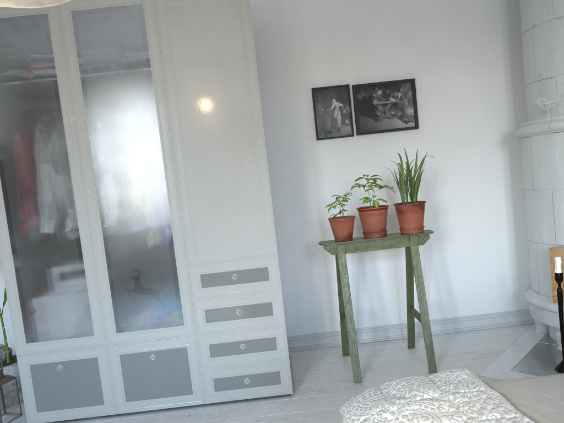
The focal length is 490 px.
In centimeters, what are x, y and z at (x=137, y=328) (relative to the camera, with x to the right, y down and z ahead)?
(-147, 110, 498)

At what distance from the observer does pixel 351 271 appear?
3.35 meters

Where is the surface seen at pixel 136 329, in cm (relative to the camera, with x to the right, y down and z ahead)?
(-149, 111, 498)

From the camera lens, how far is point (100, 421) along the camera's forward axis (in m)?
2.59

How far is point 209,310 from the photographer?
2.59 m

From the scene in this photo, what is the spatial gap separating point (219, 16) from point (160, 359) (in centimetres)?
181

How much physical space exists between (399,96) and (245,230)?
147 centimetres

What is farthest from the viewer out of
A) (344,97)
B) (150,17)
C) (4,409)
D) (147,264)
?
(147,264)

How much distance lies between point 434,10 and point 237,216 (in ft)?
6.42

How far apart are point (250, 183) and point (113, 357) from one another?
3.86 feet

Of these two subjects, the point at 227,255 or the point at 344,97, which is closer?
the point at 227,255

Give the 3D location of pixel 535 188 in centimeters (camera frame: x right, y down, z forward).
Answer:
(148, -19, 286)

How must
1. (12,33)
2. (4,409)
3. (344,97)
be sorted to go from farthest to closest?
1. (12,33)
2. (344,97)
3. (4,409)

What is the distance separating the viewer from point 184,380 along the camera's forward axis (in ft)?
8.60

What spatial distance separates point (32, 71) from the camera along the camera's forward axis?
5296 mm

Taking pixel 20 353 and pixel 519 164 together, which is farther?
pixel 519 164

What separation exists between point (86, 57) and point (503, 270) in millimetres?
4588

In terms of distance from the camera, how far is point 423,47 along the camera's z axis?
10.6 feet

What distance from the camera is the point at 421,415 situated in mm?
1131

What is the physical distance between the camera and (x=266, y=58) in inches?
127

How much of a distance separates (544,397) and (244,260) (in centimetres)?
160

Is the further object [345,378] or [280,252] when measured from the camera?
[280,252]

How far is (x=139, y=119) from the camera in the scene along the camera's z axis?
5.23 m
